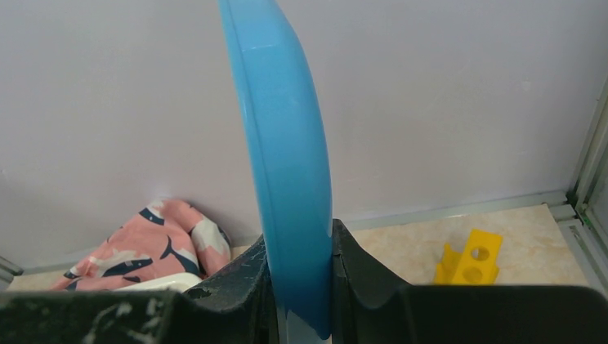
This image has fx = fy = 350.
Operator: In this image, which is closer: the surface at (204,194) or the surface at (195,60)?
A. the surface at (195,60)
B. the surface at (204,194)
Robot: A
Operator: Depth of the surface at (158,192) from the viewer?
A. 87 inches
B. 47 inches
C. 25 inches
Robot: C
Operator: What's the camera's distance to the surface at (390,95)?
A. 18 inches
B. 11 inches
Robot: A
Operator: In terms of distance from the camera, does the surface at (83,20) exceed the surface at (230,177)?
A. Yes
B. No
Robot: B
Operator: Please report the distance between the lens and the surface at (96,64).
A. 12 inches
B. 18 inches
C. 40 inches
D. 27 inches
Robot: B
Operator: How long would a straight line from the surface at (96,64) to the surface at (204,194) be?
A. 10 inches
B. 5 inches
C. 3 inches
Robot: A
Operator: Could you work out the distance between the surface at (83,20) and the surface at (195,60)?
A. 2 inches
B. 5 inches
C. 4 inches
Robot: B
